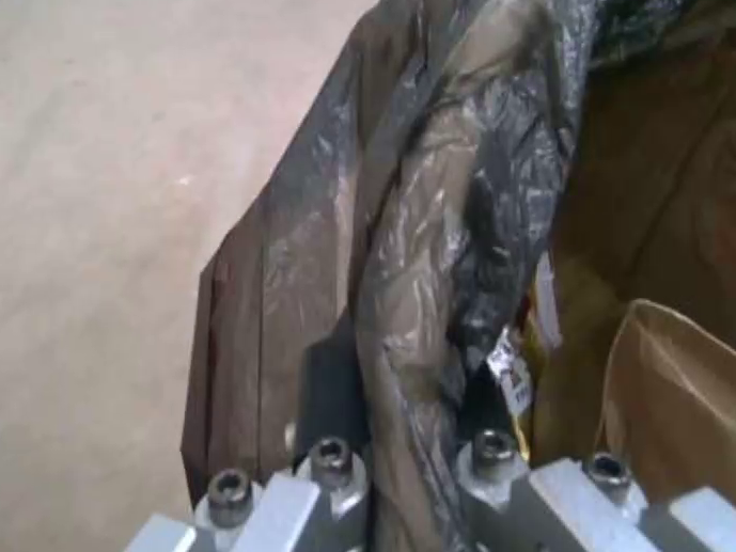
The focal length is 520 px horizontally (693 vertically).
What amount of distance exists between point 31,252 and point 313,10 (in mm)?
765

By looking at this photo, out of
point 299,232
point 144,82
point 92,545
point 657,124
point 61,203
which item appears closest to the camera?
point 299,232

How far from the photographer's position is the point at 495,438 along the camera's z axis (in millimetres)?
102

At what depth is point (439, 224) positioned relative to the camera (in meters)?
0.11

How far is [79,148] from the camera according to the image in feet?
2.94

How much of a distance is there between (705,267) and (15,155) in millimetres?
1015

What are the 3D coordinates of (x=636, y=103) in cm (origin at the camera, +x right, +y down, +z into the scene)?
(9.4, -4.5, 19.0)

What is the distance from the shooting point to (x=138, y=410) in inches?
23.55

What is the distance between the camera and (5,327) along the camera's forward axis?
0.66 metres

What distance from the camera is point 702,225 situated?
209 mm

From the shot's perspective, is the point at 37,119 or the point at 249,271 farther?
the point at 37,119

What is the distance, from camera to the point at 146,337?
2.173 feet

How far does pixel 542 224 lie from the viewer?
118 mm

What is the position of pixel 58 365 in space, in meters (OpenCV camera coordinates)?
(-0.393, 0.085, 0.629)

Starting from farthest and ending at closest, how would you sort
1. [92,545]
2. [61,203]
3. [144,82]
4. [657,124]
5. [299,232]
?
[144,82] > [61,203] > [92,545] > [657,124] > [299,232]

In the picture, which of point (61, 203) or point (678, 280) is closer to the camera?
point (678, 280)

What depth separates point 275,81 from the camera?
3.451 ft

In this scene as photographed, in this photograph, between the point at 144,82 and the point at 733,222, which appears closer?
the point at 733,222

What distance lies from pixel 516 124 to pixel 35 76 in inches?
46.87

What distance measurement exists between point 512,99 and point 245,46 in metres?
1.12

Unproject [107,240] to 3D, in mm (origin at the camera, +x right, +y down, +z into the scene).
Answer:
(-397, -40, 768)

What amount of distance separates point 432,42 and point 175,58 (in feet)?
3.60

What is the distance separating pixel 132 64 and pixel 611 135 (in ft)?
3.57
